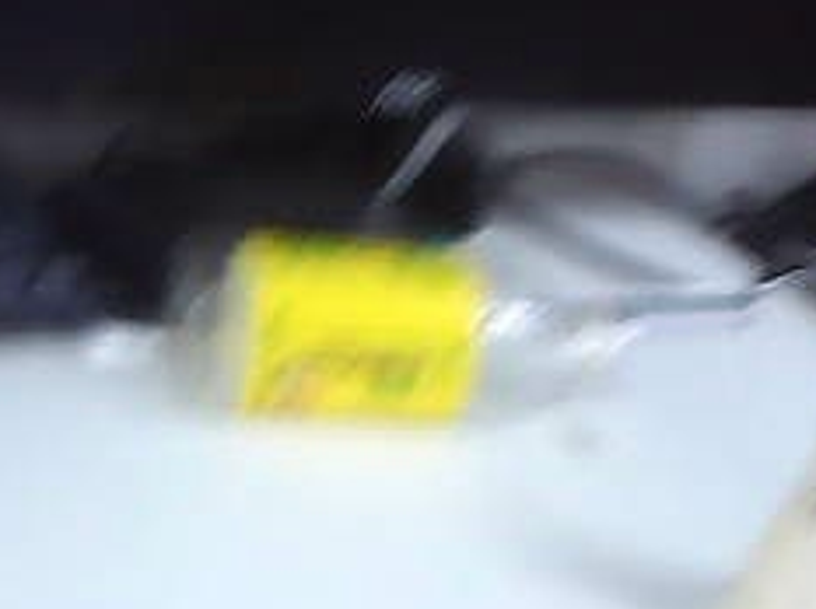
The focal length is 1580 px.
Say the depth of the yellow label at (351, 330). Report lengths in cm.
55.3
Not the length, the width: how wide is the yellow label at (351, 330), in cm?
8.8
